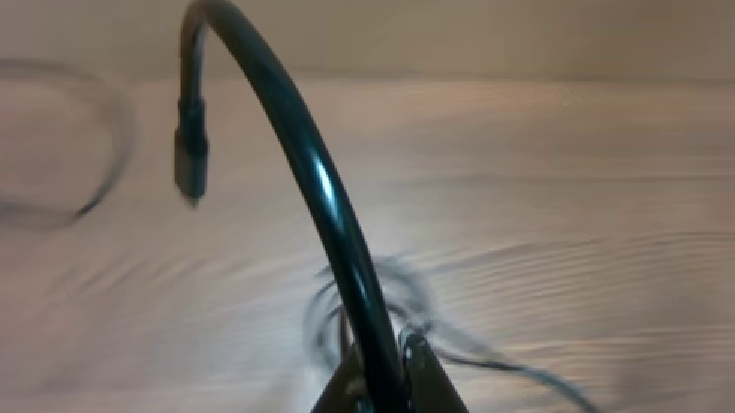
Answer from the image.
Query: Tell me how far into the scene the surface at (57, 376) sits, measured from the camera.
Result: 48.7 centimeters from the camera.
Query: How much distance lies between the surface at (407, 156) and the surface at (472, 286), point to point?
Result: Just about 18.3 centimeters.
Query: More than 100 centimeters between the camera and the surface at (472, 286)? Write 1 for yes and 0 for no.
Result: 0
